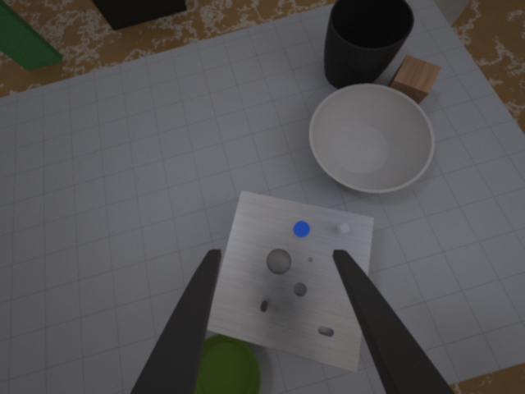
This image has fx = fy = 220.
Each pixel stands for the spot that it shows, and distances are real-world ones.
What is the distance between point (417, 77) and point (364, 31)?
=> 11 centimetres
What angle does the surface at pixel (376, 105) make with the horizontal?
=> 45 degrees
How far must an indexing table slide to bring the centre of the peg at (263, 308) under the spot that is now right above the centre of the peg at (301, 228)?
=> 8 centimetres
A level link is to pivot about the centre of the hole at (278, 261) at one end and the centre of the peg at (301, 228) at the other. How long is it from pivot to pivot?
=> 4 centimetres
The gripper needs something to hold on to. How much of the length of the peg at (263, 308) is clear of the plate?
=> 2 centimetres
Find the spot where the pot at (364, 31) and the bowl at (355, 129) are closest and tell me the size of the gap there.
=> 1 centimetre
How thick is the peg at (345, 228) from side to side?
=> 1 centimetre
